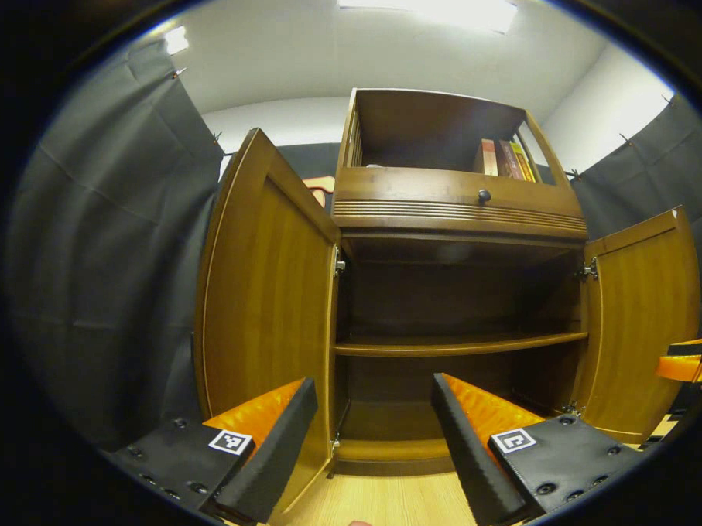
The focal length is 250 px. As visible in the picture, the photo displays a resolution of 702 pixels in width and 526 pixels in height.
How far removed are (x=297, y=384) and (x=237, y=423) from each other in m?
0.053

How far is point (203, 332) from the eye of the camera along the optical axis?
0.408 ft

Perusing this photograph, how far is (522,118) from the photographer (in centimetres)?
56.3

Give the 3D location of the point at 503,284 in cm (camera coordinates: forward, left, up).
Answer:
(69.6, -49.6, -7.8)

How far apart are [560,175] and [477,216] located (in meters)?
0.364

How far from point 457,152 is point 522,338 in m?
0.798

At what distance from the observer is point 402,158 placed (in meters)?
0.913

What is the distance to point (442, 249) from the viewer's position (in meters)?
0.480

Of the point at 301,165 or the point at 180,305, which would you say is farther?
the point at 301,165

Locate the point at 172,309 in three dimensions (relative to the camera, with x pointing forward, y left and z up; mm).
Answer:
(699, 642, -178)

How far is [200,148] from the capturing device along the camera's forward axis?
0.856 m

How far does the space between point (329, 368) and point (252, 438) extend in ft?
0.984

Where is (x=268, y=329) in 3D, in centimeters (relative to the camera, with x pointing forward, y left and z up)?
(20.5, 7.4, -6.7)

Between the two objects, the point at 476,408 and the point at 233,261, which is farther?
the point at 233,261

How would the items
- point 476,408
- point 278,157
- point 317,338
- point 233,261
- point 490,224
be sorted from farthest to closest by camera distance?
point 490,224, point 317,338, point 278,157, point 233,261, point 476,408

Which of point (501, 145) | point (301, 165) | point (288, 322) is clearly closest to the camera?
point (288, 322)

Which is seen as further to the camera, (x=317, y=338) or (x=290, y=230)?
(x=317, y=338)

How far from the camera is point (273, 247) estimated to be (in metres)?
0.220

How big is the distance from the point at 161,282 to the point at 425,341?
0.848m

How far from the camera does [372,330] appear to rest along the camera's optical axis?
0.759 meters

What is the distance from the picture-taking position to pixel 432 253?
0.532 m

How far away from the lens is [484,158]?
1.956ft

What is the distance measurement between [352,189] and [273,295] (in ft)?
1.037
